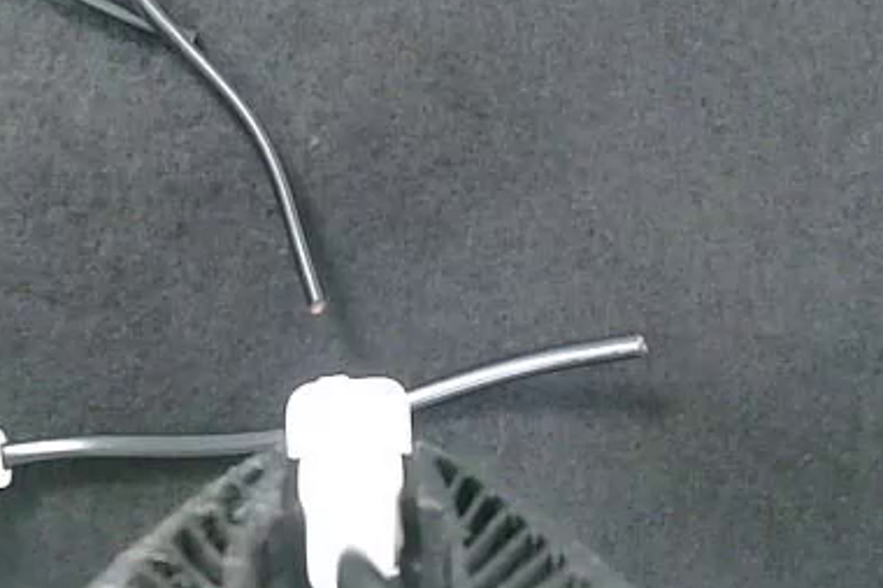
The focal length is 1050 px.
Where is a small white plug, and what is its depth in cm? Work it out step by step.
Location: (345, 475)
Opposite edges: (298, 488), (400, 493)
Apparent size = sqrt((400 - 298)^2 + (493 - 488)^2) = 102 px
Actual size ≈ 1.2 cm
Distance = focal length * actual size / apparent size = 1050 * 1.2 / 102 = 12.4 cm
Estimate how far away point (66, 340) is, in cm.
21.7
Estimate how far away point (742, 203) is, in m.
0.225
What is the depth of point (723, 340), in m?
0.219
